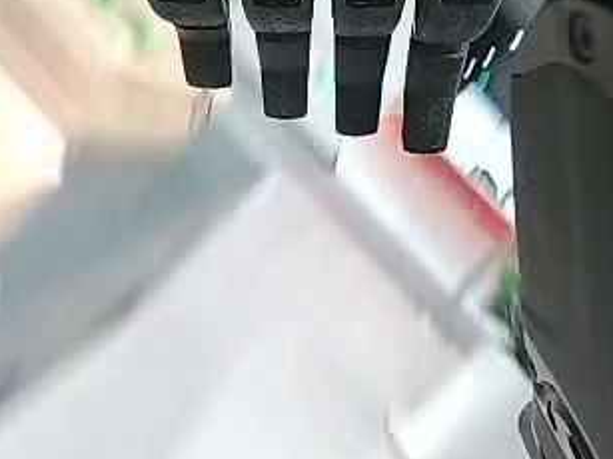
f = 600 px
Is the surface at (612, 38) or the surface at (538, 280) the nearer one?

The surface at (612, 38).

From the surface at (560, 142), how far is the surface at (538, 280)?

2.4 cm.

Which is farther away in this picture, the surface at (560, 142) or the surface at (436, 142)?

The surface at (436, 142).

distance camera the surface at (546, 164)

7.6 cm.

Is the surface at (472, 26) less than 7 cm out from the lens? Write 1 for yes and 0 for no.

0

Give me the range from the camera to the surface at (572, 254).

7.7 cm.

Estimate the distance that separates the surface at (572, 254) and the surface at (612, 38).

2.9 cm.

